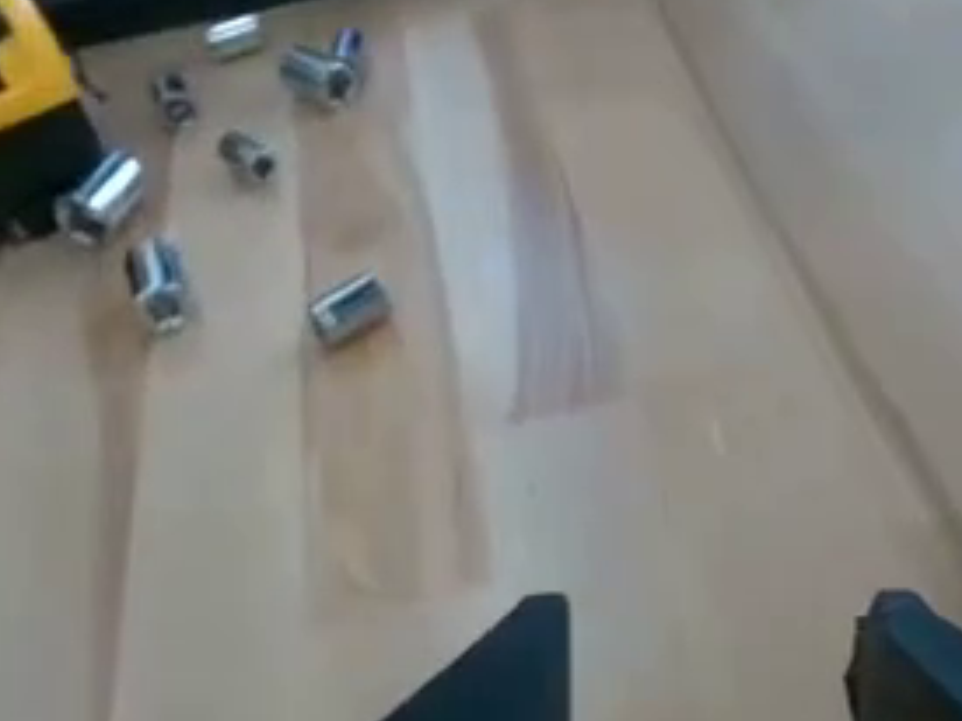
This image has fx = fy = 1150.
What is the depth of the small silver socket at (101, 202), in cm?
36.4
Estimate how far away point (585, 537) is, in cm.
26.4
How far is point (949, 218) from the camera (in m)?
0.330
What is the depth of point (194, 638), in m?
0.256
